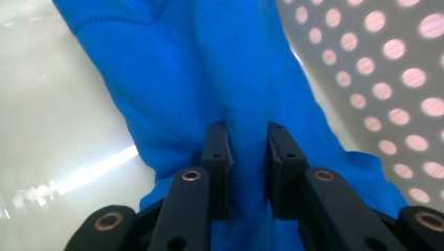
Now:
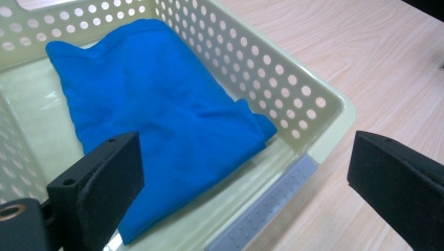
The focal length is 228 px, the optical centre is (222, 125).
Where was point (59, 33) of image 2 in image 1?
out of view
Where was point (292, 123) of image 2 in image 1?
out of view
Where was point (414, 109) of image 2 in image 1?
out of view
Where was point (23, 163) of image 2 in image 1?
out of view
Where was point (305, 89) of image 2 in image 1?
out of view
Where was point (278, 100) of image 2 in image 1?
out of view
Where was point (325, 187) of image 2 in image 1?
out of view
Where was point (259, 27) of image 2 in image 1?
out of view
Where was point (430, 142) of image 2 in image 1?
out of view
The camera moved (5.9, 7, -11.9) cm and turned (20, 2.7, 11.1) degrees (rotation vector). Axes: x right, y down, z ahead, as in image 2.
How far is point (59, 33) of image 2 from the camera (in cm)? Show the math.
In image 1: out of view, so can't triangulate
Estimated depth ~ 25.1 cm
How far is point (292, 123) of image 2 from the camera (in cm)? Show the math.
In image 1: out of view, so can't triangulate
Estimated depth ~ 21.6 cm
